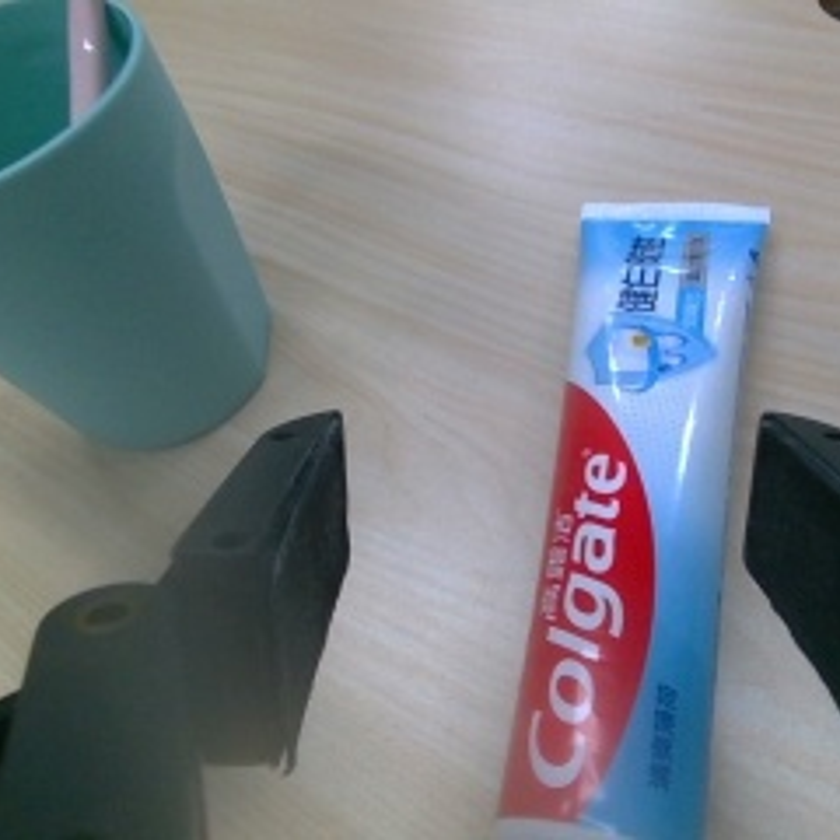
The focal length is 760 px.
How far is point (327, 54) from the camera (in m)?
0.347
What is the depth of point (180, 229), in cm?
18.6
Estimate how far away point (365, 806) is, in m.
0.166
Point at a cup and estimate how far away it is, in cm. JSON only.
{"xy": [36, 225], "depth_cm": 15.6}
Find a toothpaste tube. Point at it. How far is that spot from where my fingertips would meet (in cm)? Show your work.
Where the fingertips would meet: pixel (542, 463), depth ≈ 11.2 cm
Toothpaste tube: pixel (610, 743), depth ≈ 13.2 cm
Ahead = object depth - fingertip depth = 13.2 - 11.2 = 2.0 cm
Right of the fingertips ≈ 1.4 cm
Down from the fingertips ≈ 5.0 cm
Straight-line distance = √(ahead² + right² + down²) = √(2.0² + 1.4² + 5.0²) = 5.6 cm
